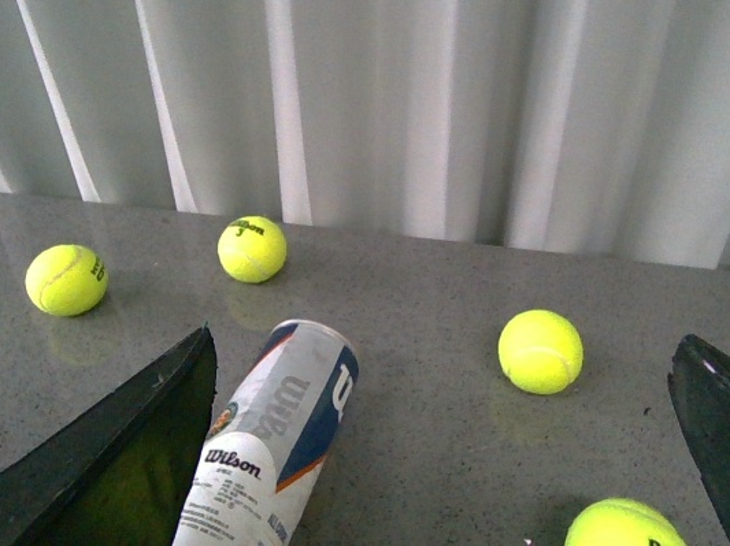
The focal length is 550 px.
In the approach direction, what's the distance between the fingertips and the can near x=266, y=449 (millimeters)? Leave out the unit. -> 134
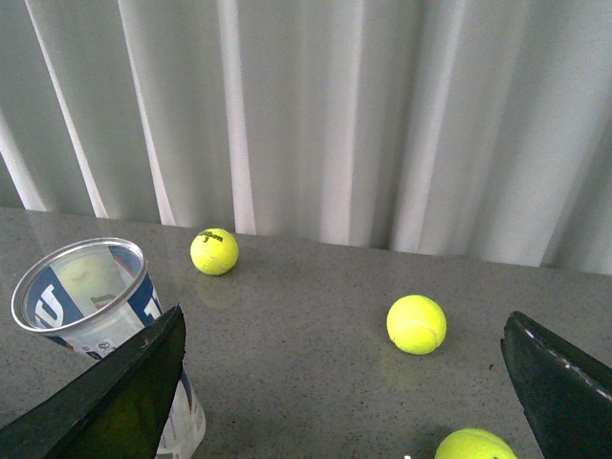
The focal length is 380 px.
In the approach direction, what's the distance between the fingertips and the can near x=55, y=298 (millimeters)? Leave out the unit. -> 111
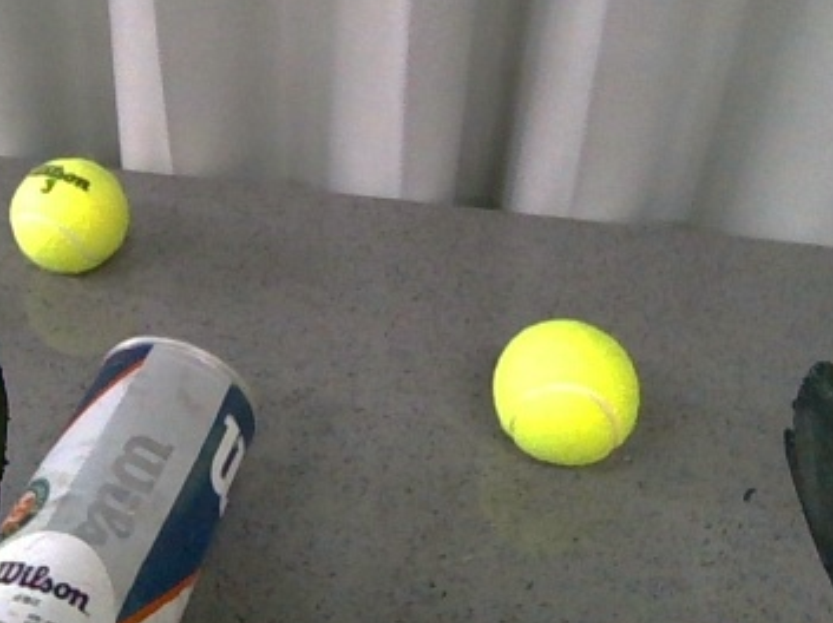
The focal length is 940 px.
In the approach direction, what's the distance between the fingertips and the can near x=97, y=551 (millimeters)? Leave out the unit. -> 138
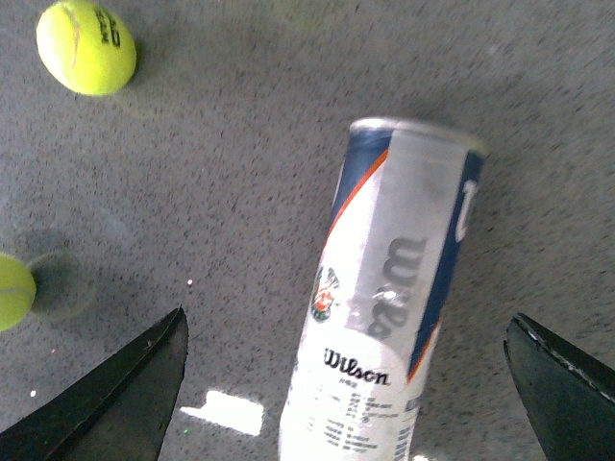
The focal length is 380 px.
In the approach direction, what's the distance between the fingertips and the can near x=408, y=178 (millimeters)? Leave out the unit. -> 93
